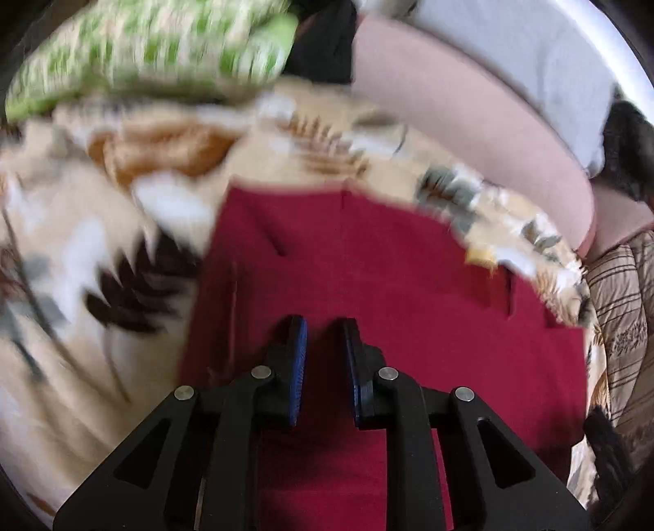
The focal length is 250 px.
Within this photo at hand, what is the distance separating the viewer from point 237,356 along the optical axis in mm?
103

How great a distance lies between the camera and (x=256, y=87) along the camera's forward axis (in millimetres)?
243

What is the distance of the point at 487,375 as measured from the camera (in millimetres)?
140

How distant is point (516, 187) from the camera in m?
0.31

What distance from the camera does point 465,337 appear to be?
150mm

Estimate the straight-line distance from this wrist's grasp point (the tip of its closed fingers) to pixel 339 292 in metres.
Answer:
0.02

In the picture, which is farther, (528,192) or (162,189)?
(528,192)

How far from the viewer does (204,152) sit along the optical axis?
0.18m

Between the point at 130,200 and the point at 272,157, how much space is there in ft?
0.39

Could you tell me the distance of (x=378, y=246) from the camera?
16.4 centimetres

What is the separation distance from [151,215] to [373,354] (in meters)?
0.15

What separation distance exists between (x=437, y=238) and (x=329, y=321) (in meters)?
0.13

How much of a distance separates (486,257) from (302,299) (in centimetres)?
19.8

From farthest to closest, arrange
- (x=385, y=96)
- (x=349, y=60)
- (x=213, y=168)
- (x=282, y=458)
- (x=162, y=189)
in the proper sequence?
(x=385, y=96)
(x=349, y=60)
(x=213, y=168)
(x=162, y=189)
(x=282, y=458)

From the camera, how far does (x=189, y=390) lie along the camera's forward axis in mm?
65

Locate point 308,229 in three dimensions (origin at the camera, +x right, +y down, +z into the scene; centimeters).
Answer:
(-0.9, -2.2, 15.0)

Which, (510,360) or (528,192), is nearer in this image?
(510,360)

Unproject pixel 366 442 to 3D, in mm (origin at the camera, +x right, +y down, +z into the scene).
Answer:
(21, 84, 97)

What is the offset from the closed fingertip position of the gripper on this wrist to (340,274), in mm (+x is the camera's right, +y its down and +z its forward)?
(10, -30, 10)

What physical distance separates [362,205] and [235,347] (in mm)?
129

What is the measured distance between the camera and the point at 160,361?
0.10 metres

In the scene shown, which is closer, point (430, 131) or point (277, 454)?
point (277, 454)

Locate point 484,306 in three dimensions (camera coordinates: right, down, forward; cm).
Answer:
(13.4, 3.3, 17.7)

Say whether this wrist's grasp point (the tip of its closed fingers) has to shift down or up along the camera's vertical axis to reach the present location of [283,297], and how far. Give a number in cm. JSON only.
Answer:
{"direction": "up", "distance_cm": 1.9}

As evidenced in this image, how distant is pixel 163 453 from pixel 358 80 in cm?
38.2

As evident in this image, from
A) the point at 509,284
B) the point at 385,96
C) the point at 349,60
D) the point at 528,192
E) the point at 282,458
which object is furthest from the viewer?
the point at 528,192

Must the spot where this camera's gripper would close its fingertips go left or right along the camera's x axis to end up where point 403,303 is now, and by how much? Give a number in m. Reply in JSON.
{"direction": "right", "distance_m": 0.049}
